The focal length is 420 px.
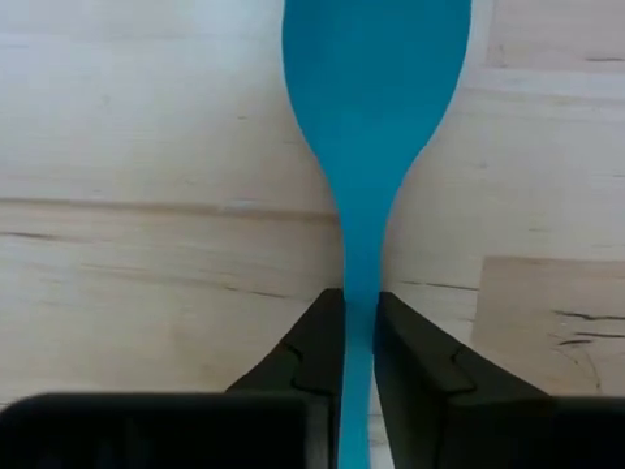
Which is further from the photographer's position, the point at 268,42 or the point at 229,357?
the point at 229,357

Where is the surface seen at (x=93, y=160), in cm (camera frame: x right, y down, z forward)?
(-5.3, -1.8, 10.3)

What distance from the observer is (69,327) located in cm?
11.7

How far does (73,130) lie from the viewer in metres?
0.101

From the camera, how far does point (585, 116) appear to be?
0.310 feet

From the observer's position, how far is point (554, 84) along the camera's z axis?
0.093 meters

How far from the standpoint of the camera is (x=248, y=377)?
0.206ft

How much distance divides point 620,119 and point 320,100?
6.9cm

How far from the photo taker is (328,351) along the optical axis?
0.231ft

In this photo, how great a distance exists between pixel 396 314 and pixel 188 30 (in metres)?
0.076

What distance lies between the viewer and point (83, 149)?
0.102m

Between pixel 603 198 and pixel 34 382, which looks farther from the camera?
pixel 34 382

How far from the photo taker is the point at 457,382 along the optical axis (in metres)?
0.061

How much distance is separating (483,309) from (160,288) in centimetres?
8.5

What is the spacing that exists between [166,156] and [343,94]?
0.045m

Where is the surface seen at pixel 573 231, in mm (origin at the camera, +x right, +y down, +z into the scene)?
(64, -1, 102)
